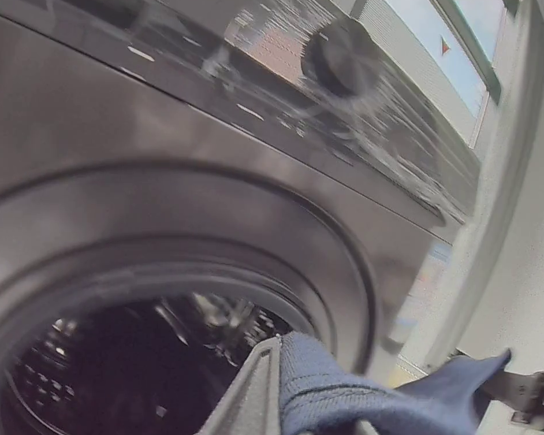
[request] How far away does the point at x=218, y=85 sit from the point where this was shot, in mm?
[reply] 158 mm
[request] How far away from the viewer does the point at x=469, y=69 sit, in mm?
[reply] 1578 mm
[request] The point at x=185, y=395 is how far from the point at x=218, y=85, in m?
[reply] 0.417 m
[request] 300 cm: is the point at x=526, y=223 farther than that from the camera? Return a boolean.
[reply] false
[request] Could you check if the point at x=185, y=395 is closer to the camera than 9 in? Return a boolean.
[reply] false
